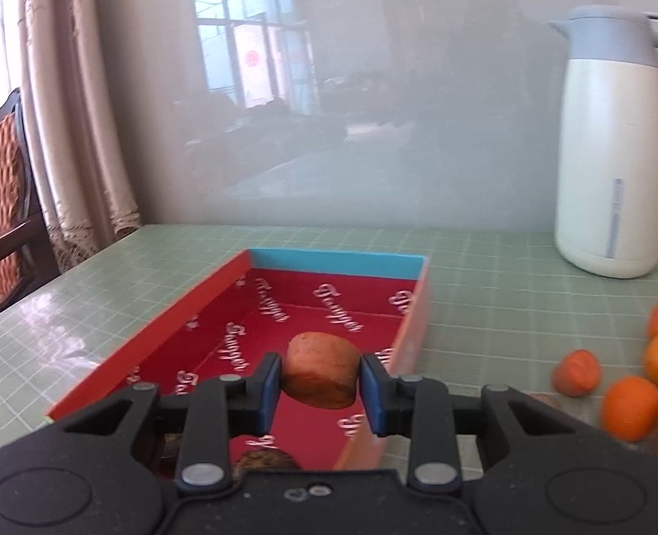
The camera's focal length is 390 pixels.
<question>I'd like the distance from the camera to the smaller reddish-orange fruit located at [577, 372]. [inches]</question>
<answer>8.1in</answer>
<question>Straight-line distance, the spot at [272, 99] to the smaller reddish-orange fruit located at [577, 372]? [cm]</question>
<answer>51.5cm</answer>
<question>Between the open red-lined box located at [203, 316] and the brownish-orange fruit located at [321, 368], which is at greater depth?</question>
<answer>The open red-lined box</answer>
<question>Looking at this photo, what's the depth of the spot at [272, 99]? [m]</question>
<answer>0.540m</answer>
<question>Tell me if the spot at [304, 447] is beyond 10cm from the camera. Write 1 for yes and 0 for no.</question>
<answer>1</answer>
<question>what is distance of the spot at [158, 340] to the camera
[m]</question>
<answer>0.260m</answer>
